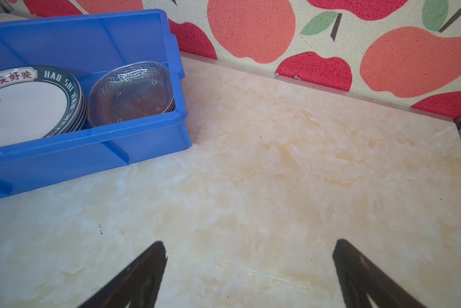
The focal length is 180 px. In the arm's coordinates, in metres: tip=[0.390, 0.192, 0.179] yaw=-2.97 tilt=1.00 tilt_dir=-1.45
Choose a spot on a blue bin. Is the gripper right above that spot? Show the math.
Blue bin: pixel (87, 45)
Spot straight below the gripper: (238, 255)
Offset right in the picture ≈ -0.286 m
Offset up in the picture ≈ 0.314 m
Picture right, in the arm's axes = (cos(yaw), sin(yaw)) = (cos(-2.97), sin(-2.97)) = (-0.985, -0.171)
Picture up, in the arm's axes = (-sin(yaw), cos(yaw)) = (0.171, -0.985)
Move = offset right · picture right + offset up · picture up = -0.286 · (-0.985, -0.171) + 0.314 · (0.171, -0.985) = (0.335, -0.260) m
New position = tip + move = (0.390, 0.192) + (0.335, -0.260) = (0.725, -0.068) m
Distance to move = √(0.335² + (-0.260)²) = 0.424 m
Lined up (within 0.02 m)? 0.424 ≥ 0.02, so no
